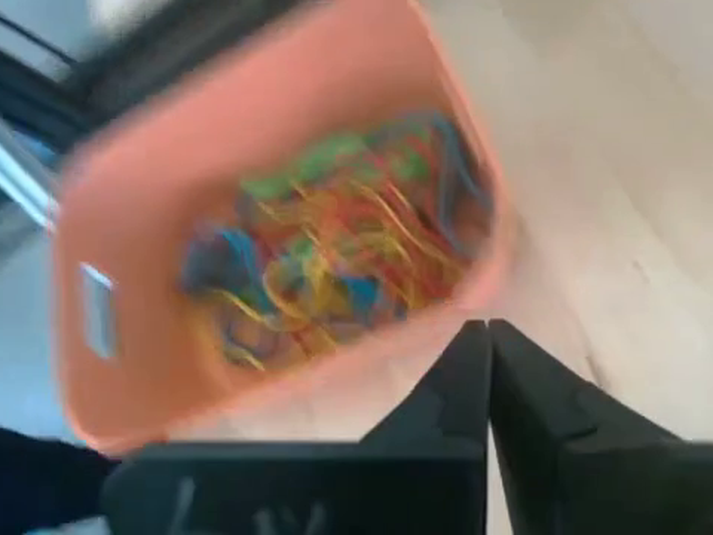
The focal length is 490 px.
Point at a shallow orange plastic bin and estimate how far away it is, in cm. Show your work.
Position in the image: (343, 67)
Edges: (195, 74), (321, 383)
Size in the image = √((321 − 195)² + (383 − 74)²) = 334 px
Real size ≈ 15.2 cm
Distance from the camera = focal length × real size ÷ size in the image = 490 × 15.2 ÷ 334 = 22.3 cm
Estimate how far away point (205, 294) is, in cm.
26.5
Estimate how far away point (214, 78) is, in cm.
21.9
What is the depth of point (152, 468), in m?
0.034
